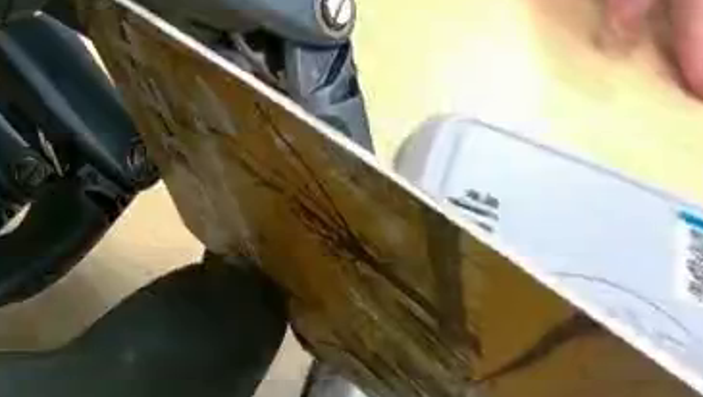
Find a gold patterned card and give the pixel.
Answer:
(418, 332)

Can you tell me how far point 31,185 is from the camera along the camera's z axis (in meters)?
0.15

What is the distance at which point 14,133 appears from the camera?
0.15 meters

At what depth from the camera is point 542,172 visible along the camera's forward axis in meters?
0.18

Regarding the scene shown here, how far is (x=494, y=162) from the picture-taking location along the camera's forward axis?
176mm

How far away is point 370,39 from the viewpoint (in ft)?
0.81

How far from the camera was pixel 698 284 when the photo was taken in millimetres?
166

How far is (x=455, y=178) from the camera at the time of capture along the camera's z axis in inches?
6.73

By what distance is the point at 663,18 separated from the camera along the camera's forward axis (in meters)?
0.32
